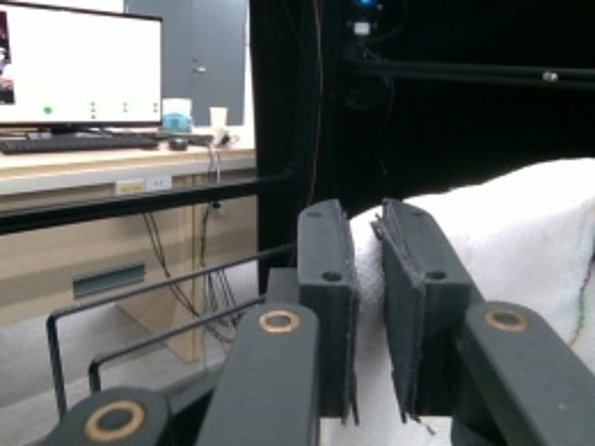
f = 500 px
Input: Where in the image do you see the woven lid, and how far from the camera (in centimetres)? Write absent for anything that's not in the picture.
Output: absent
